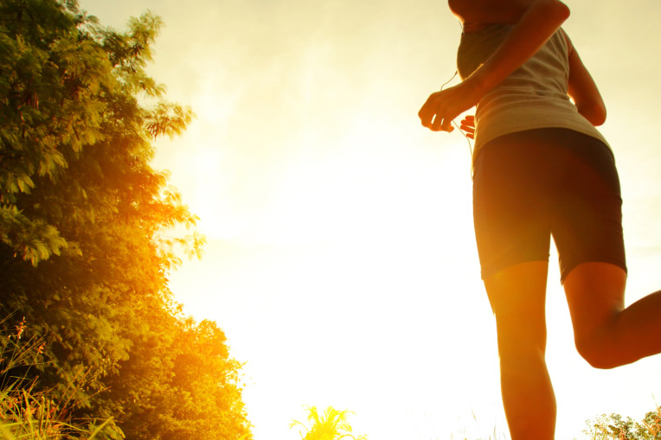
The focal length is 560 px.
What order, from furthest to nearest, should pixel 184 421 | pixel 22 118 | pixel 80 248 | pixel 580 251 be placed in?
1. pixel 184 421
2. pixel 80 248
3. pixel 22 118
4. pixel 580 251

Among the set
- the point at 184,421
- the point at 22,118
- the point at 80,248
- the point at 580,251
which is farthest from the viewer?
the point at 184,421

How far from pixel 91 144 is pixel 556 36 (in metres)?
8.11

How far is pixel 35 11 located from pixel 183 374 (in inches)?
276

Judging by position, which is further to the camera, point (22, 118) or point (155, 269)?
point (155, 269)

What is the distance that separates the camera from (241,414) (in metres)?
13.5

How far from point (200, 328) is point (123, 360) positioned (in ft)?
13.6

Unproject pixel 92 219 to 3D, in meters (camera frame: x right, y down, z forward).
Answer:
(-3.27, 0.07, 8.84)

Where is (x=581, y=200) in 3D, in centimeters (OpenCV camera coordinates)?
(78, -6, 165)

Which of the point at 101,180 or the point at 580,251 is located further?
the point at 101,180

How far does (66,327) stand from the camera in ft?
26.6

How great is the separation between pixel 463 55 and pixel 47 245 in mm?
6850

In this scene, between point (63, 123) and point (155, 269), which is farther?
point (155, 269)

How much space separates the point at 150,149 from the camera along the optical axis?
390 inches

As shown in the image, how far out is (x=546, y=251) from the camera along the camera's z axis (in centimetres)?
166

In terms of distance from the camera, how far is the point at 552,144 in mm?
1716

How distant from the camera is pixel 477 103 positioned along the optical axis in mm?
1940

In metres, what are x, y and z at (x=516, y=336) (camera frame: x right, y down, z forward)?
(0.57, 0.35, 1.60)

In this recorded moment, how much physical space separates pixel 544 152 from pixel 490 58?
34 centimetres

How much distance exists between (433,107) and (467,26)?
0.38 metres

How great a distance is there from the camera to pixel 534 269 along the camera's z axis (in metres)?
1.63

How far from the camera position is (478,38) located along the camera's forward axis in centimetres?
206

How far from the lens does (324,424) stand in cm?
862
